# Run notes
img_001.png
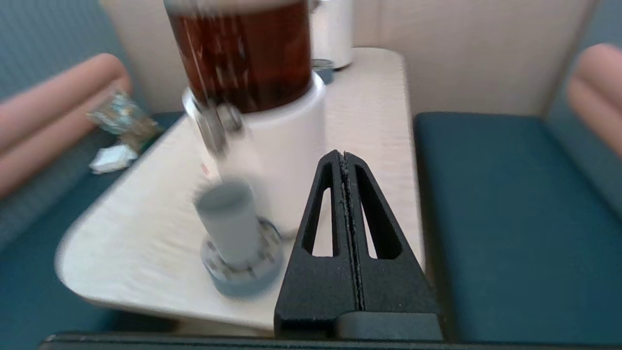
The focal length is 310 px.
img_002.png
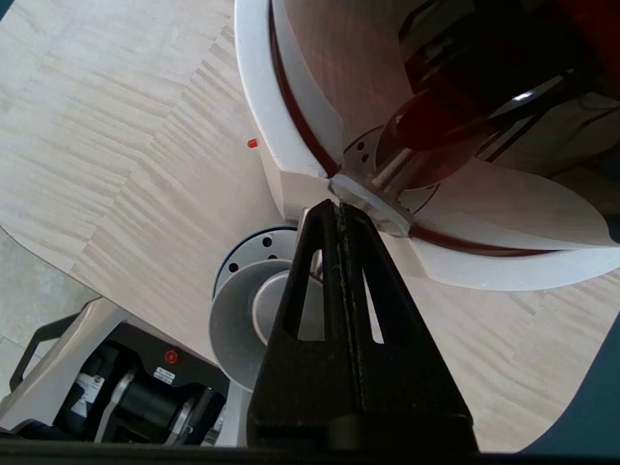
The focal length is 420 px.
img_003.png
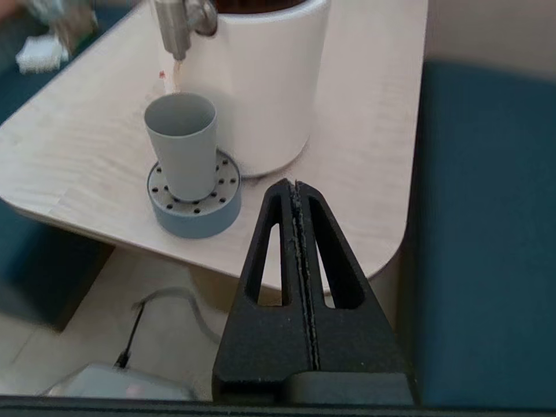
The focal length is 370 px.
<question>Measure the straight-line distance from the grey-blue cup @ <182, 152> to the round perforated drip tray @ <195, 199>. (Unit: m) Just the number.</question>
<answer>0.086</answer>
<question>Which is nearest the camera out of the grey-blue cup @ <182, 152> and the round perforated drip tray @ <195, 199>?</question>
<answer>grey-blue cup</answer>
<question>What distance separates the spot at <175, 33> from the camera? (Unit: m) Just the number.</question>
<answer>0.334</answer>
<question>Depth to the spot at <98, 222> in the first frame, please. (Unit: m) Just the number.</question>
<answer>0.619</answer>
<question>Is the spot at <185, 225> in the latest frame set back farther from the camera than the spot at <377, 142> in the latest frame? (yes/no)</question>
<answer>no</answer>
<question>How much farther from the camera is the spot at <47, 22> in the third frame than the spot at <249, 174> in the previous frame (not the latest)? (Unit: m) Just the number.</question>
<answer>0.814</answer>
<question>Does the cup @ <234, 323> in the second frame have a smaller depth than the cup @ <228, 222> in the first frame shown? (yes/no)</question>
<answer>yes</answer>
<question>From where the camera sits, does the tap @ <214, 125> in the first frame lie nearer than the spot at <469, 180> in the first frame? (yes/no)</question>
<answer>yes</answer>
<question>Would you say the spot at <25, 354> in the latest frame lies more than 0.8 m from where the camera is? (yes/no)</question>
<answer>yes</answer>
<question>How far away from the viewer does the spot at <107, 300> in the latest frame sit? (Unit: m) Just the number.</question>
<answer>1.186</answer>
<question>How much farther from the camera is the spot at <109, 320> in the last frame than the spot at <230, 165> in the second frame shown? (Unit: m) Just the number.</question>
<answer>0.752</answer>
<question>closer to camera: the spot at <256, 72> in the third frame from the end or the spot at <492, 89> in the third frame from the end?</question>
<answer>spot at <256, 72> in the third frame from the end</answer>
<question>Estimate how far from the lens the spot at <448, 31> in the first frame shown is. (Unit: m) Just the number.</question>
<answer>1.257</answer>
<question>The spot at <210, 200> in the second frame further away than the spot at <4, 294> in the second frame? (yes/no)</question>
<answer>no</answer>
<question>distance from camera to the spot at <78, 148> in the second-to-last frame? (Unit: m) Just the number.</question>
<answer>0.391</answer>
